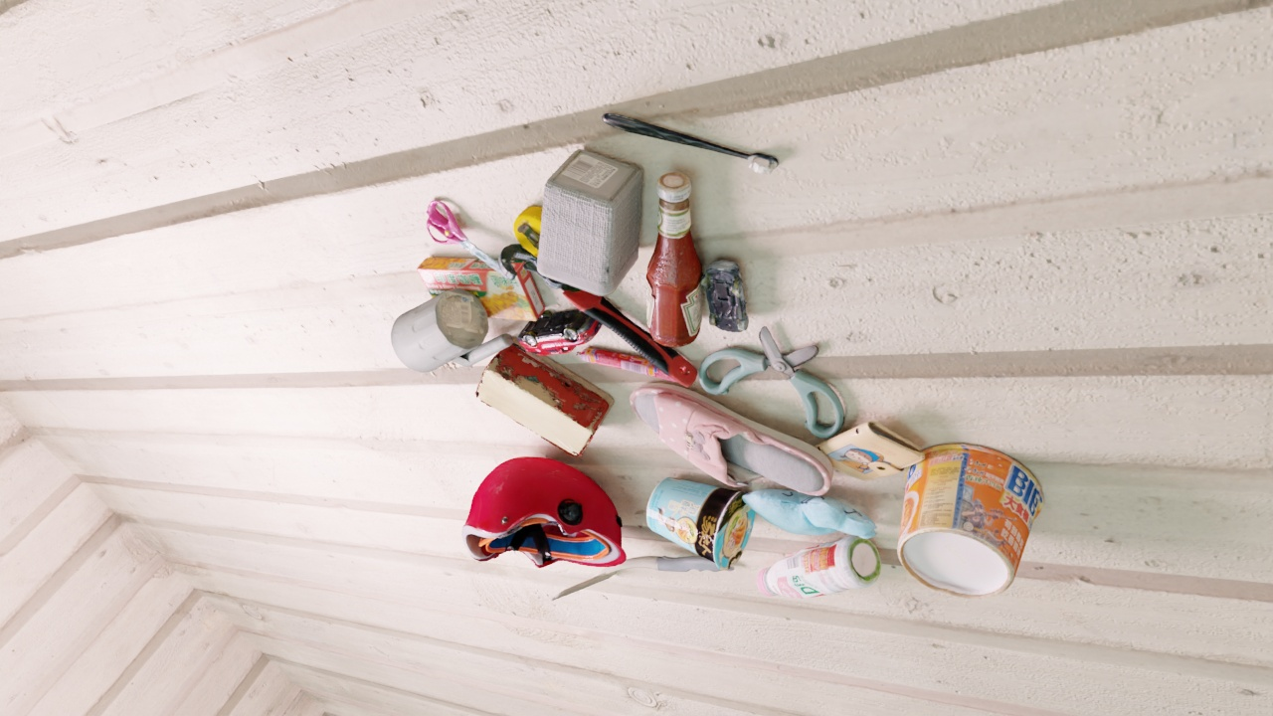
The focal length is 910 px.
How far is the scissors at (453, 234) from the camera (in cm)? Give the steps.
Edges: (436, 198), (509, 279)
Real size across the line of sight: about 13.1 cm
Size in pixels = sqrt((509 - 436)^2 + (279 - 198)^2) = 109 px
Distance = focal length * real size / size in pixels = 910 * 13.1 / 109 = 109.4 cm
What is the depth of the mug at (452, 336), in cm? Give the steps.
Edges: (398, 358), (486, 310)
Real size across the line of sight: about 12.7 cm
Size in pixels = sqrt((486 - 398)^2 + (358 - 310)^2) = 100 px
Distance = focal length * real size / size in pixels = 910 * 12.7 / 100 = 115.6 cm
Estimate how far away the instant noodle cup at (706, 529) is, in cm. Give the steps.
Edges: (653, 488), (748, 541)
Real size across the line of sight: about 14.6 cm
Size in pixels = sqrt((748 - 653)^2 + (541 - 488)^2) = 109 px
Distance = focal length * real size / size in pixels = 910 * 14.6 / 109 = 121.9 cm
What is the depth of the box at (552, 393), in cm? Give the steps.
Edges: (488, 363), (597, 429)
Real size across the line of sight: about 17.0 cm
Size in pixels = sqrt((597 - 488)^2 + (429 - 363)^2) = 127 px
Distance = focal length * real size / size in pixels = 910 * 17.0 / 127 = 121.8 cm
